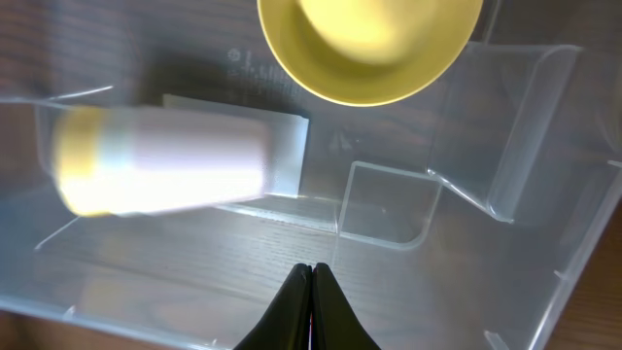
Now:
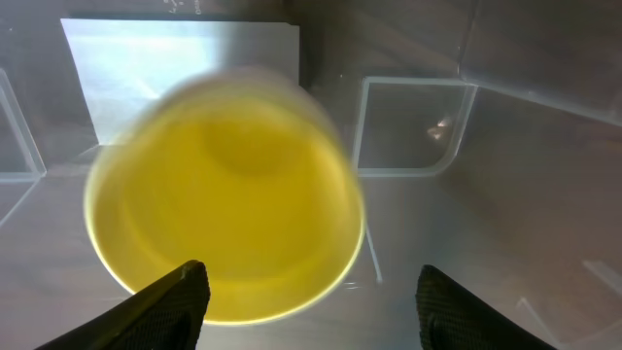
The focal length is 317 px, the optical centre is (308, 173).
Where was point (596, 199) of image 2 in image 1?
out of view
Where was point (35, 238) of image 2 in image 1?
[153, 278]
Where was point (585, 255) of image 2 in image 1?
out of view
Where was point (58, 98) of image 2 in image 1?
hidden
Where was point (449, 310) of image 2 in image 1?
on the gripper
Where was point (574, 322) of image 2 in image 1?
out of view
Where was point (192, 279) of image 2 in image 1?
on the gripper
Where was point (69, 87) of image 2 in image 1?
hidden
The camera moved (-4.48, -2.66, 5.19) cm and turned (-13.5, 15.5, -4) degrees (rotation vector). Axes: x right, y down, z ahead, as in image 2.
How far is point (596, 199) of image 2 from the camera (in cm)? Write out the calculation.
In image 1: out of view, so can't triangulate
Depth ≈ 27.9 cm
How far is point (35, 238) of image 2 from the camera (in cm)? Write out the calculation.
In image 1: (153, 278)
Lens distortion: small
Corrected for the turn = (153, 278) rotated by (13.5, -15.5, 4) degrees = (33, 196)
Parallax in y = 196 - 238 = -42 px
Pixels from centre = 196 - 173 = 23 px
Depth = (focal length · move down - pixels from centre · move ahead) / parallax = (317 · (-2.66) - 23 · 5.19) / (-42) = (-843.22 - 119.37) / (-42) = -962.59 / (-42) = 22.9 cm
